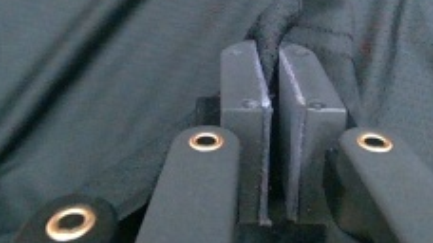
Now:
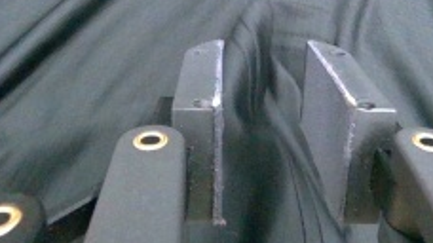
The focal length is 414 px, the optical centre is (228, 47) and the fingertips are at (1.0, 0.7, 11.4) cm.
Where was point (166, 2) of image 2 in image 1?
[184, 17]
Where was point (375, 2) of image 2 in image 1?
out of view
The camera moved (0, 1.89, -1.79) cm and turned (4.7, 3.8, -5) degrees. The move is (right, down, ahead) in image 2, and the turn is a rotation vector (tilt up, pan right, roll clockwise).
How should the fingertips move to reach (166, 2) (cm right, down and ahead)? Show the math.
In image 1: (184, 17)
Lens distortion: small
Corrected for the turn = (184, 17) rotated by (-4.7, -3.8, 5) degrees = (158, 46)
Parallax in y = 46 − 2 = 44 px
Pixels from centre = 46 − 47 = -1 px
Depth = (focal length × move down − pixels from centre × move ahead) ÷ parallax = (414 × 1.89 − (-1) × (-1.79)) ÷ 44 = (782.46 − 1.79) ÷ 44 = 780.67 ÷ 44 = 17.7 cm
Right of the camera = (x − centre x) × depth ÷ focal length = (166 − 228) × 17.7 ÷ 414 = -2.7 cm
Down from the camera = (y − centre y) × depth ÷ focal length = (2 − 47) × 17.7 ÷ 414 = -1.9 cm
Offset = (right, down, depth) − fingertips = (-2.7, -1.9, 17.7) − (1.0, 0.7, 11.4) = (-3.7, -2.6, 6.3) cm
Would the fingertips close on that exact spot? no
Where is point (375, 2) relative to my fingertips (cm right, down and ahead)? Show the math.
In image 1: out of view, so can't triangulate
Estimated depth ≈ 19.8 cm
Right of the camera = (x − centre x) × depth ÷ focal length = (375 − 228) × 19.8 ÷ 414 = 7.0 cm
Down from the camera = (y − centre y) × depth ÷ focal length = (2 − 47) × 19.8 ÷ 414 = -2.2 cm
Offset = (right, down, depth) − fingertips = (7.0, -2.2, 19.8) − (1.0, 0.7, 11.4) = (6.0, -2.9, 8.4) cm
Would the fingertips close on that exact spot? no
